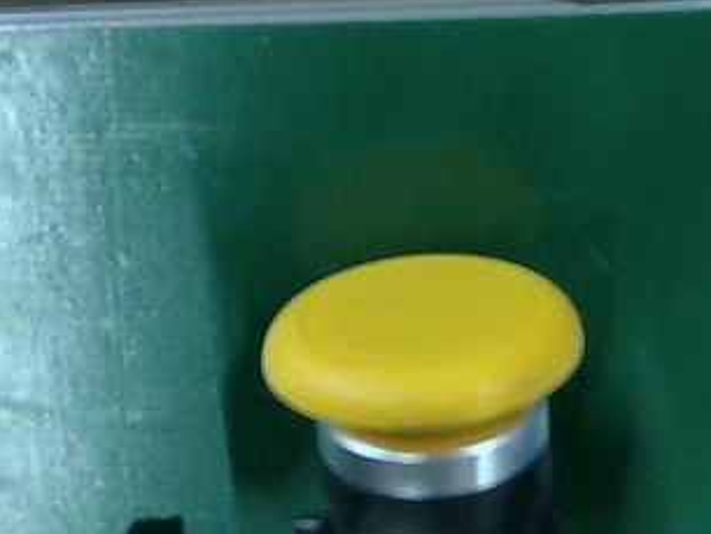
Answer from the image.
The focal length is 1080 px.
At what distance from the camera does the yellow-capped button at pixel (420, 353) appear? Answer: Maybe 13.3 cm.
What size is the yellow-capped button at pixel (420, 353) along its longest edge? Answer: around 4.1 cm
